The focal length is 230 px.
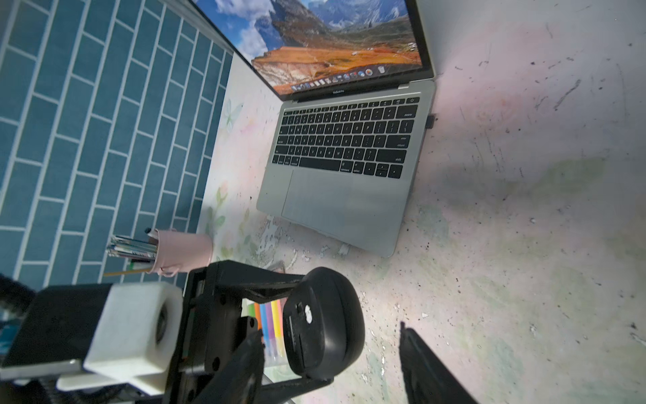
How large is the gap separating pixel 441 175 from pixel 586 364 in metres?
0.19

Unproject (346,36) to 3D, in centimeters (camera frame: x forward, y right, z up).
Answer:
(27.3, 2.4, 19.4)

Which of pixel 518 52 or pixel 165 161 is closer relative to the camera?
pixel 518 52

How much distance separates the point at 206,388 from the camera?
0.07 meters

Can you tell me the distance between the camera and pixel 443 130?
274 mm

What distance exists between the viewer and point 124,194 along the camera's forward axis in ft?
1.83

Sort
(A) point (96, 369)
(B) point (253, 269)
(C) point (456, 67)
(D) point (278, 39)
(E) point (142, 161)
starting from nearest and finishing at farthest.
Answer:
(A) point (96, 369), (B) point (253, 269), (C) point (456, 67), (D) point (278, 39), (E) point (142, 161)

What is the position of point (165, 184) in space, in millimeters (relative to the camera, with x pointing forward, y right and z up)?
(616, -437, 61)

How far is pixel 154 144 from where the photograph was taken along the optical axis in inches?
23.17

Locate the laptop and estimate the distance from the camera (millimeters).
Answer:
(345, 210), 333 millimeters

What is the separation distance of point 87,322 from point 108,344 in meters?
0.01

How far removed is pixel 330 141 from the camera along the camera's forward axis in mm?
373

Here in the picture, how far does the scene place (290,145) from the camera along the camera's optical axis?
0.43 metres

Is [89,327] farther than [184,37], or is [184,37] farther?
[184,37]

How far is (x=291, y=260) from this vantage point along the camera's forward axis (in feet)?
1.30

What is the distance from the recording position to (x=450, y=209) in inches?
10.06

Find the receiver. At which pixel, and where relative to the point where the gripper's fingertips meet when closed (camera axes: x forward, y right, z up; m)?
(432,121), offset (0.186, 0.131, 0.151)

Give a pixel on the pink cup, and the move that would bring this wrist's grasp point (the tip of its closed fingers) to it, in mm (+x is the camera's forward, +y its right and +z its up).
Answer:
(182, 250), offset (428, -333, -38)

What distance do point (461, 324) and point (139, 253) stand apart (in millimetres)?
615

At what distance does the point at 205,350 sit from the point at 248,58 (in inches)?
15.68
